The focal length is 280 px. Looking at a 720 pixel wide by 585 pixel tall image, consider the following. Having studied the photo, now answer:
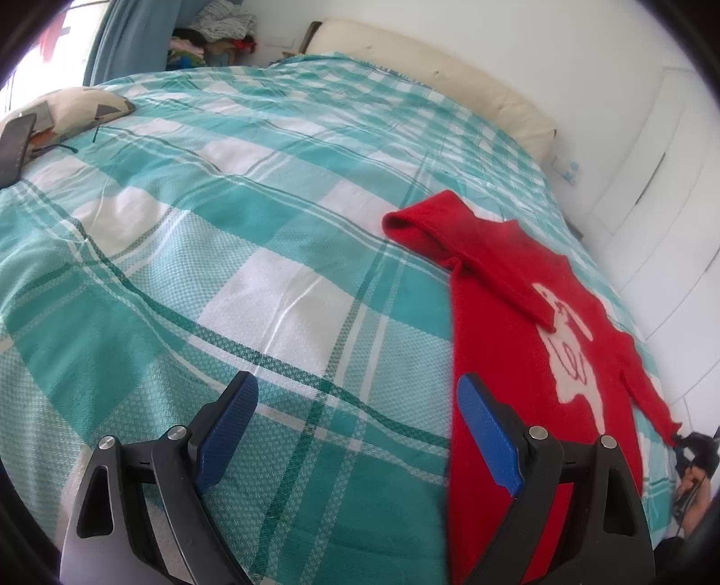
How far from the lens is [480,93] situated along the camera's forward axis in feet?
3.86

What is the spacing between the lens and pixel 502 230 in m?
0.39

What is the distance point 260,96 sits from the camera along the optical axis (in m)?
0.55

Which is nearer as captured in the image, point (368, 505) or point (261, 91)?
point (368, 505)

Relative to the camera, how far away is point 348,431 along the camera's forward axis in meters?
0.12

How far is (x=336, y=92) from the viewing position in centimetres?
95.9

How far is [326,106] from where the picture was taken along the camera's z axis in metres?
0.66

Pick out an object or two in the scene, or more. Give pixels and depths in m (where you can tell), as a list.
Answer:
- teal checked bedspread (225, 234): 0.186 m
- cream headboard (441, 85): 1.189 m
- small red sweater (509, 324): 0.227 m
- patterned cushion (77, 110)
- dark phone (16, 146)

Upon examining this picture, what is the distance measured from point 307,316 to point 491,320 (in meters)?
0.16

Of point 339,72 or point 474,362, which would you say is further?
point 339,72

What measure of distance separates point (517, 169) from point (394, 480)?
1523 millimetres

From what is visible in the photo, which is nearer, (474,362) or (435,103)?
(474,362)

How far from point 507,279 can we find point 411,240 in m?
0.13

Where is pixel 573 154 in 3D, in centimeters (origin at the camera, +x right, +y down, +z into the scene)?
(151.7, -101.1, 130.7)

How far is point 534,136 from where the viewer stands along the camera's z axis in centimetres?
122.1

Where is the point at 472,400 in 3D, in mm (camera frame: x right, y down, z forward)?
(45, 39, 97)

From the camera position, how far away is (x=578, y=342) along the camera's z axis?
0.888 feet

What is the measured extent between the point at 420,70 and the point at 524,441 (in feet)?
5.80
